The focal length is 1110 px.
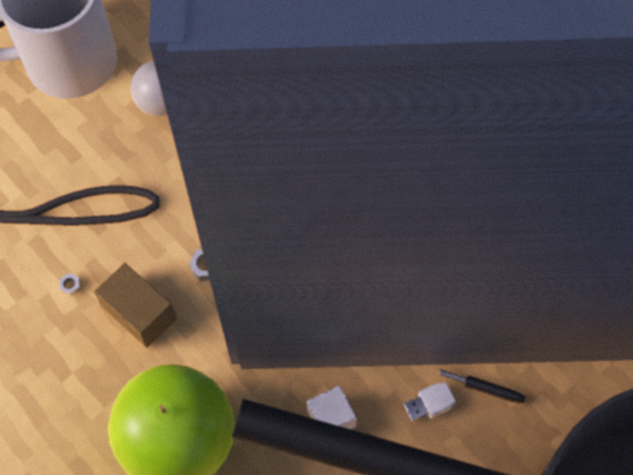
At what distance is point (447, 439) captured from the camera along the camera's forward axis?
27.65 inches

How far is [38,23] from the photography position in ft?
2.674

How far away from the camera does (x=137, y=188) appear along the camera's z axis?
0.770m

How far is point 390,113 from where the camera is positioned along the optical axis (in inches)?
16.92

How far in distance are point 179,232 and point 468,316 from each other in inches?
8.85

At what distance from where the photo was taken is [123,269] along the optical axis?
0.721 meters

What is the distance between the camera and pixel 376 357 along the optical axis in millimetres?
707

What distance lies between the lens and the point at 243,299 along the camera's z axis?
0.607 metres

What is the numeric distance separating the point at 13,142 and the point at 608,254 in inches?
17.28

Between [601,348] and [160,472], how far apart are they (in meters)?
0.282

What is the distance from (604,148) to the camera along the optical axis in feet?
1.509

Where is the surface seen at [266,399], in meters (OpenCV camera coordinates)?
(-0.032, 0.104, 0.714)

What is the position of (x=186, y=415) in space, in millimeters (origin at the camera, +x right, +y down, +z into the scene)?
(-75, 103, 640)

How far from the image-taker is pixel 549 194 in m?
0.498

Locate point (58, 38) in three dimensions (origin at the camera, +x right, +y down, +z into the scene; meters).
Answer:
(-0.174, -0.134, 0.740)

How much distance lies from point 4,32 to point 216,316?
28.4 centimetres
